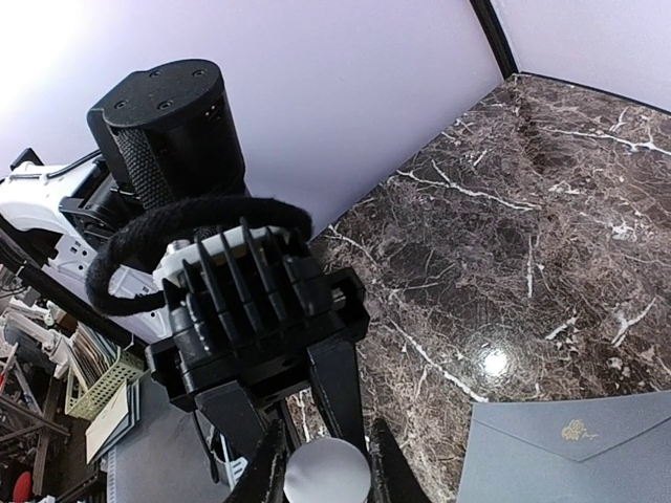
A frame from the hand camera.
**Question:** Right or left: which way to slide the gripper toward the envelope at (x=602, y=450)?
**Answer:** Looks like right.

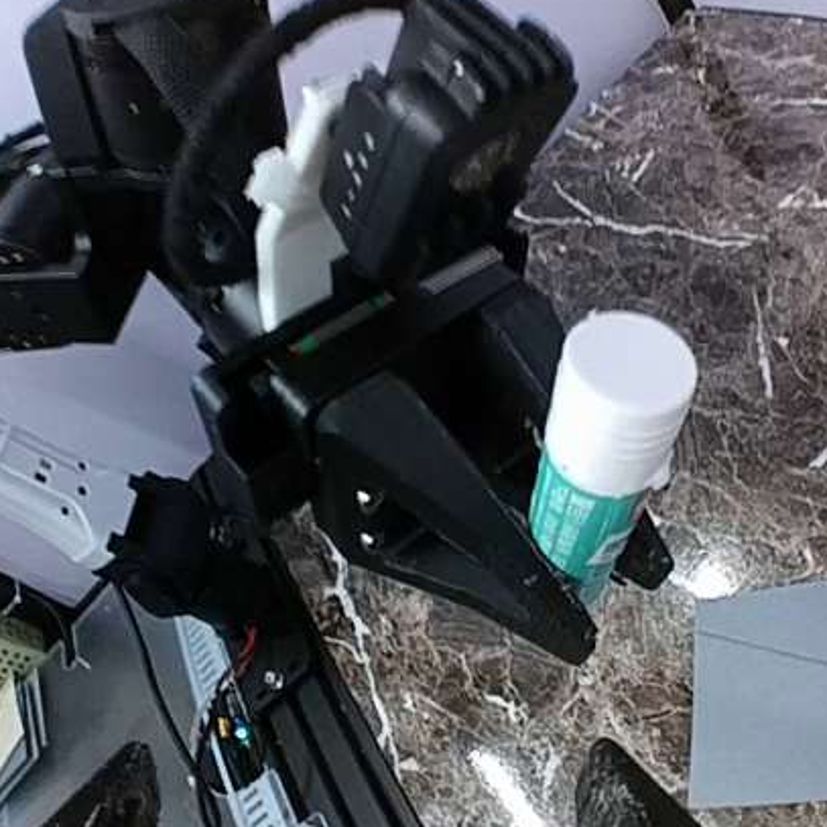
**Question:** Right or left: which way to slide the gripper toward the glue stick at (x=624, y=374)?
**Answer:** Looks like right.

